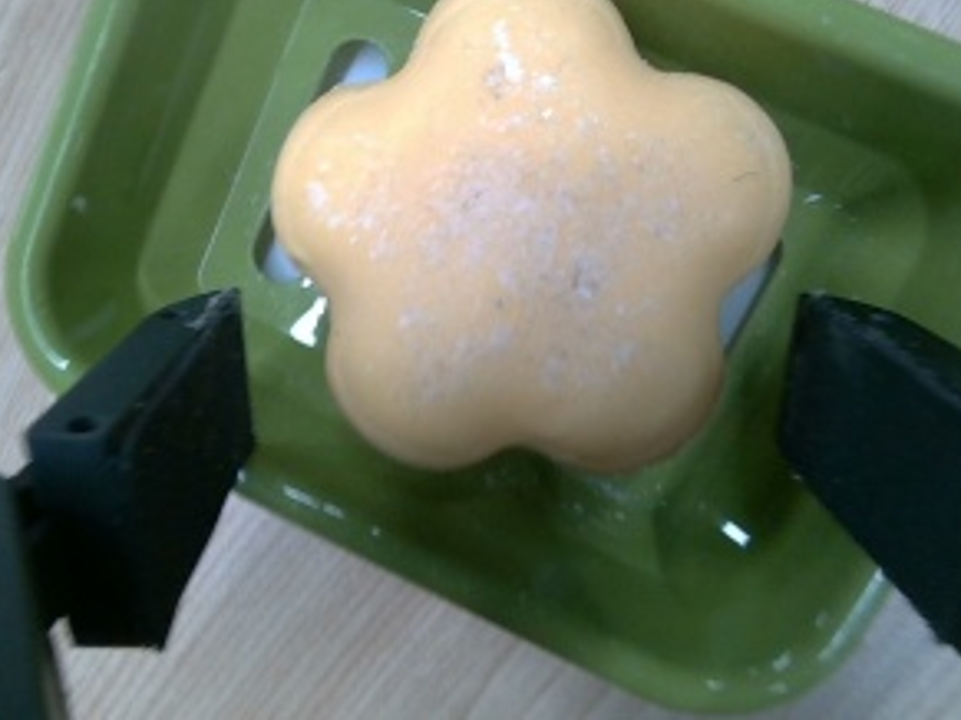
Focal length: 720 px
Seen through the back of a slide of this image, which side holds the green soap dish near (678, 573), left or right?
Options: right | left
left
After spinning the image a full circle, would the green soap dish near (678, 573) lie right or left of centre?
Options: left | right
right
